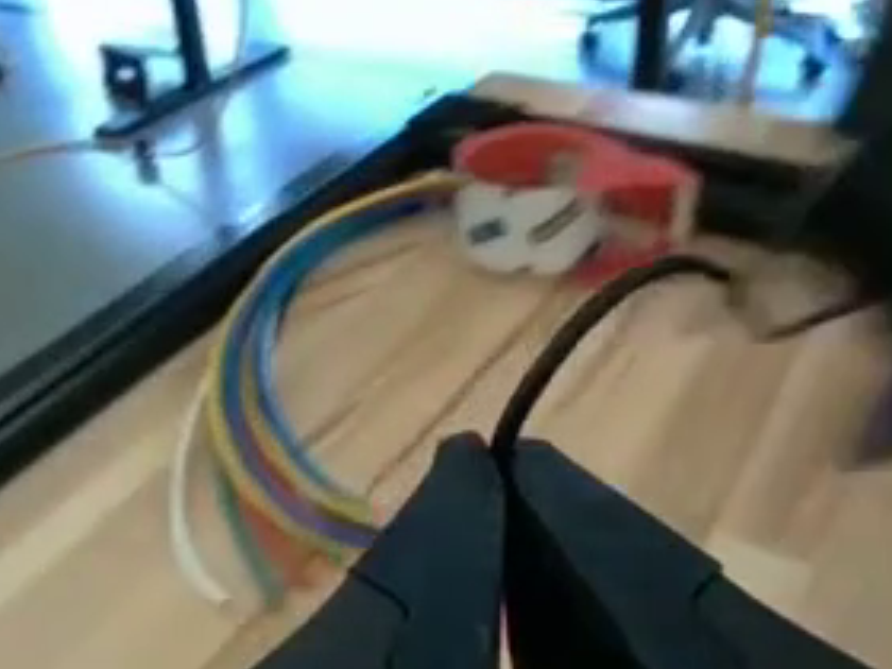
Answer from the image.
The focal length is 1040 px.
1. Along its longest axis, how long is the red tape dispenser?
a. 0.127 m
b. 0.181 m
a. 0.127 m
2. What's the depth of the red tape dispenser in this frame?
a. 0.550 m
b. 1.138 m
a. 0.550 m
